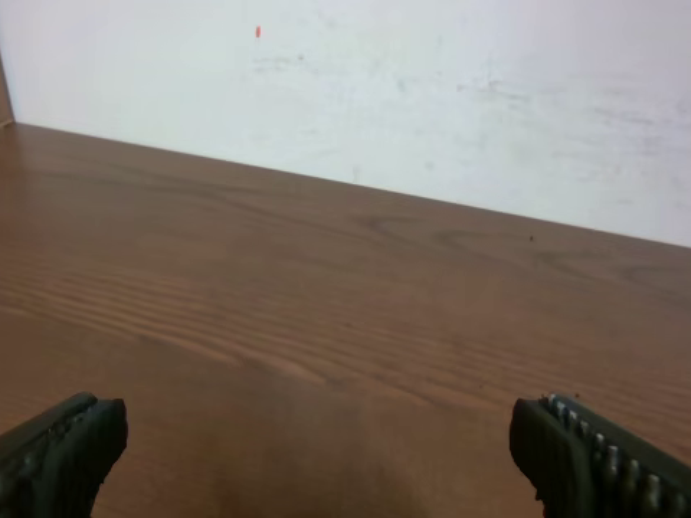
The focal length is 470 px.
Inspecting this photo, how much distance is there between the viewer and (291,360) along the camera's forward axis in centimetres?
33.6

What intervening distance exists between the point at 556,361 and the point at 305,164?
1.256 ft

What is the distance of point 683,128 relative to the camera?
54.0 cm

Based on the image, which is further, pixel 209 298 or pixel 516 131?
pixel 516 131

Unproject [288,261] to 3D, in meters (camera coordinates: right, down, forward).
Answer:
(-0.055, 0.002, 0.444)

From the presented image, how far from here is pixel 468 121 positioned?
1.846 feet

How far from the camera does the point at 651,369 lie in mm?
391

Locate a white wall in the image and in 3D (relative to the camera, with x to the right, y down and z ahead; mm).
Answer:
[435, 100], at (105, -187, 555)

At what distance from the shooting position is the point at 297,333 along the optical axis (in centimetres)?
36.1

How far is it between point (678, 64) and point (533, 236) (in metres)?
0.23

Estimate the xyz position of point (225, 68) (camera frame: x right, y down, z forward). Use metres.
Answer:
(-0.148, -0.235, 0.566)

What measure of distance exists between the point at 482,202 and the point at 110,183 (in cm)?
45.6

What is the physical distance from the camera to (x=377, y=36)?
52.8 centimetres

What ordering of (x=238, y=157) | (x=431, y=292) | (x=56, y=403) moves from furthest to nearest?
(x=238, y=157)
(x=431, y=292)
(x=56, y=403)

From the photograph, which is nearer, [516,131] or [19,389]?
[19,389]

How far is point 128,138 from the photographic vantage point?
24.75 inches

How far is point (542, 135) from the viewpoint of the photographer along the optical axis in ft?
1.84
